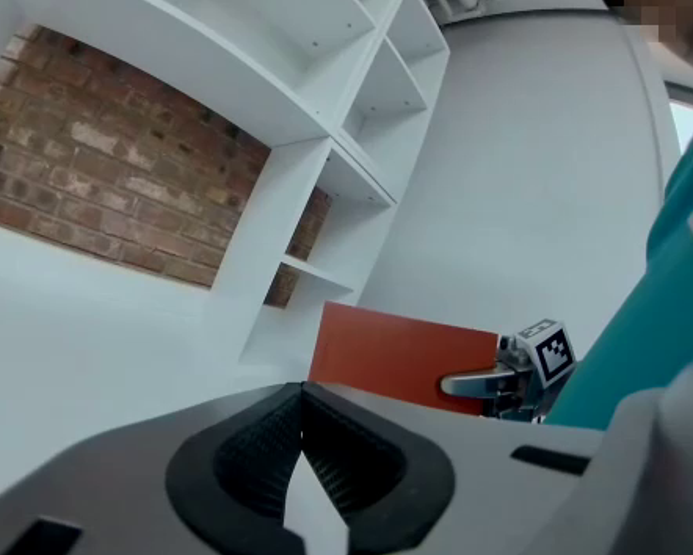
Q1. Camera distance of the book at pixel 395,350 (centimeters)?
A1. 31.5cm

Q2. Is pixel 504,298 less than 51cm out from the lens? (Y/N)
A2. N

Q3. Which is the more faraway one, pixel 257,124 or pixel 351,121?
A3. pixel 351,121

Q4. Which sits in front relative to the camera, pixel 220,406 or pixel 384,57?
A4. pixel 220,406

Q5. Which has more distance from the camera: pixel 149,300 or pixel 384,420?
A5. pixel 149,300

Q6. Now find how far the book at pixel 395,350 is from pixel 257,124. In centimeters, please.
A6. 53.3cm

